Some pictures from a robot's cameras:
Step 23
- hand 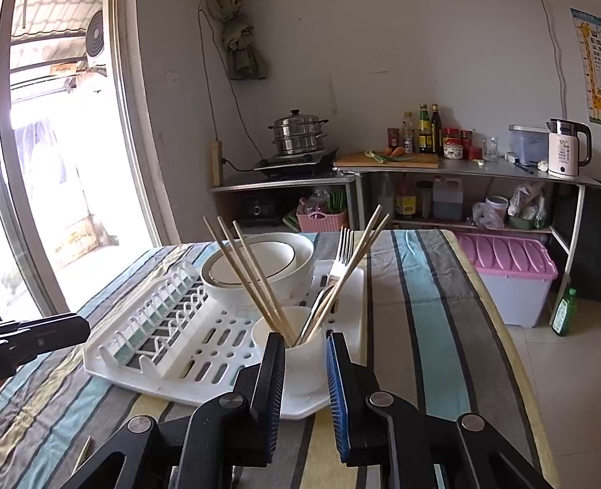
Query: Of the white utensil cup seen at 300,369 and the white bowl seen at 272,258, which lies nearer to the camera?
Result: The white utensil cup.
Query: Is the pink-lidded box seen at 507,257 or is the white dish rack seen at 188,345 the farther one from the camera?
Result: The pink-lidded box.
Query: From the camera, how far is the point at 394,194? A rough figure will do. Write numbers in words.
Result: One hundred forty-seven centimetres.
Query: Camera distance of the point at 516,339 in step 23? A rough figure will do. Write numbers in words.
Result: One hundred five centimetres.
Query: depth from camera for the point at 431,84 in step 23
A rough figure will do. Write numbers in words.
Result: One hundred twenty-seven centimetres.
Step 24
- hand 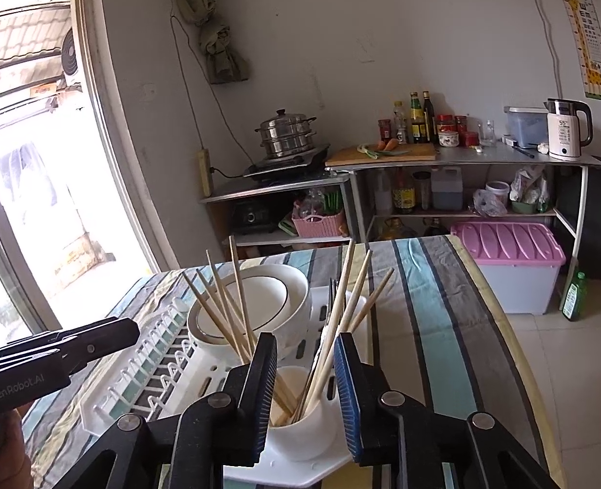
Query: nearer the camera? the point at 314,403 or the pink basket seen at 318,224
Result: The point at 314,403.
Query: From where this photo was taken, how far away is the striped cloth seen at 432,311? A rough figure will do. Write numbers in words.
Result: Thirty-six centimetres.
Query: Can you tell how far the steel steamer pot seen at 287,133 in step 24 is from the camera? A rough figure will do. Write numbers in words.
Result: One hundred thirty centimetres.
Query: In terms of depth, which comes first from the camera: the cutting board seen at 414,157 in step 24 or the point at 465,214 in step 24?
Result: The cutting board seen at 414,157 in step 24.
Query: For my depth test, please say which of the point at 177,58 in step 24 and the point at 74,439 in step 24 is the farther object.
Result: The point at 177,58 in step 24.
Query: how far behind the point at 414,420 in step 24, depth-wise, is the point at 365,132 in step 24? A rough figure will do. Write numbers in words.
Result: One hundred thirty-nine centimetres.
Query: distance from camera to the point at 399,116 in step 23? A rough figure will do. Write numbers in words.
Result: One hundred forty-one centimetres.
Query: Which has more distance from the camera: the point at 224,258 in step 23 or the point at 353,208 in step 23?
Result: The point at 353,208 in step 23.
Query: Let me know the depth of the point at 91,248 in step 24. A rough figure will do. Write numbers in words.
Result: Three hundred twenty-two centimetres.
